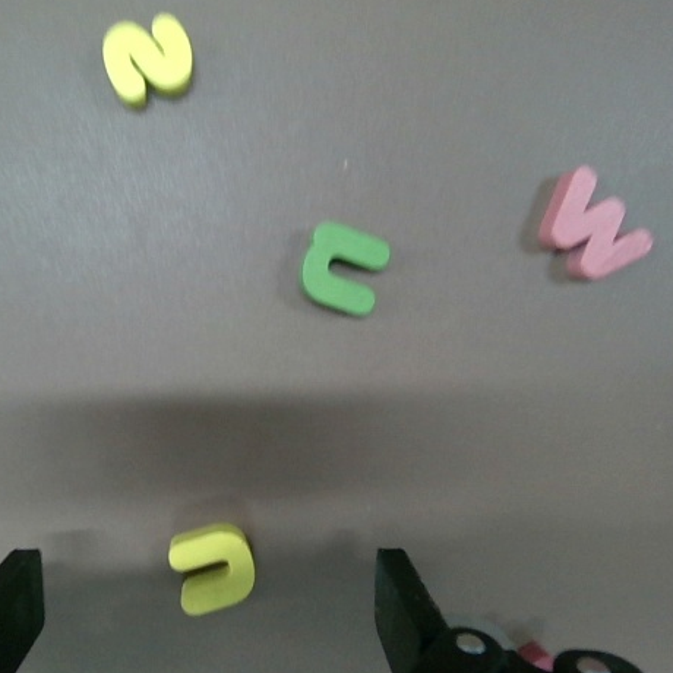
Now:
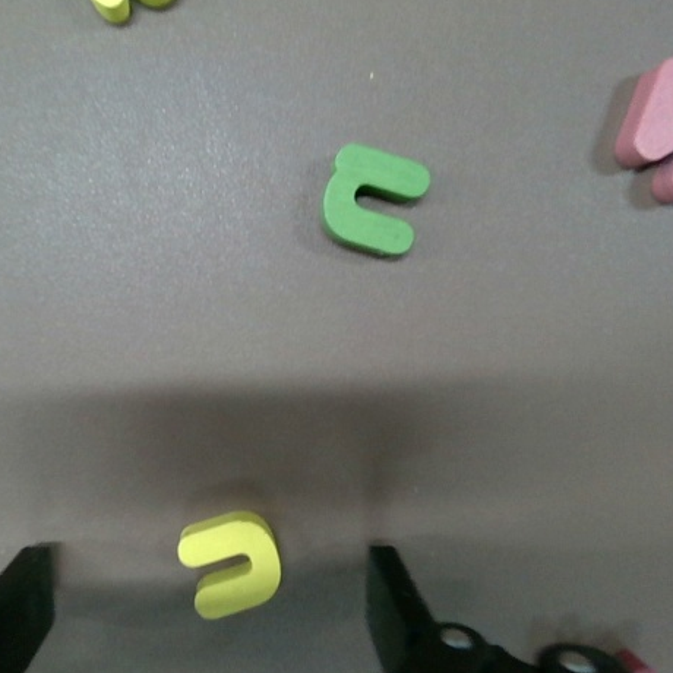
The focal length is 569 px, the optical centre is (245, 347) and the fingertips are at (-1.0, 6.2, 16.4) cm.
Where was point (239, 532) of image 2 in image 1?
[220, 542]
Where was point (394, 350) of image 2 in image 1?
[356, 391]
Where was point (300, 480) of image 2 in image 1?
[275, 493]
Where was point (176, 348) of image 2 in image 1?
[171, 383]
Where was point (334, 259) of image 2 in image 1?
[308, 316]
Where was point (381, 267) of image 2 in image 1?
[347, 323]
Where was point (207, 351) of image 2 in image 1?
[198, 386]
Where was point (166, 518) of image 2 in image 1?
[155, 515]
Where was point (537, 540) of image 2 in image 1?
[473, 545]
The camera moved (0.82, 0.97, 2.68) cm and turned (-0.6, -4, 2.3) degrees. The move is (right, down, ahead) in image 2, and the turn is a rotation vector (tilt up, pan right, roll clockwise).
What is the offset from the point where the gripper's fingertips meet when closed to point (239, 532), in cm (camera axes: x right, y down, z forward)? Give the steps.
Match in image 1: (220, 542)
Lens distortion: small
Corrected for the turn = (220, 542) rotated by (0.6, 4, -2.3) degrees = (267, 535)
Parallax in x = 267 - 239 = 28 px
Pixels from centre = 267 - 245 = 22 px
Depth = (focal length · move right - pixels from centre · move ahead) / parallax = (569 · 0.82 - 22 · 2.68) / 28 = (466.58 - 58.96) / 28 = 407.62 / 28 = 14.6 cm
Right of the camera = (x - centre x) · depth / focal length = (239 - 245) · 14.6 / 569 = -0.2 cm
Down from the camera = (y - centre y) · depth / focal length = (532 - 347) · 14.6 / 569 = 4.7 cm
From the fingertips = (right, down, depth) - fingertips = (-0.2, 4.7, 14.6) - (-1.0, 6.2, 16.4) = (0.8, -1.5, -1.8) cm
Would the fingertips close on that exact spot? maybe
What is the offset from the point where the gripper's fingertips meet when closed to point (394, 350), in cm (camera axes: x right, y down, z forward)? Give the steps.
Match in image 1: (356, 391)
Lens distortion: small
Corrected for the turn = (356, 391) rotated by (0.6, 4, -2.3) degrees = (399, 380)
Parallax in y = 380 - 350 = 30 px
Pixels from centre = 380 - 347 = 33 px
Depth = (focal length · move down - pixels from centre · move ahead) / parallax = (569 · 0.97 - 33 · 2.68) / 30 = (551.93 - 88.44) / 30 = 463.49 / 30 = 15.4 cm
Right of the camera = (x - centre x) · depth / focal length = (394 - 245) · 15.4 / 569 = 4.0 cm
Down from the camera = (y - centre y) · depth / focal length = (350 - 347) · 15.4 / 569 = 0.1 cm
From the fingertips = (right, down, depth) - fingertips = (4.0, 0.1, 15.4) - (-1.0, 6.2, 16.4) = (5.0, -6.1, -1.0) cm
Would the fingertips close on that exact spot? no
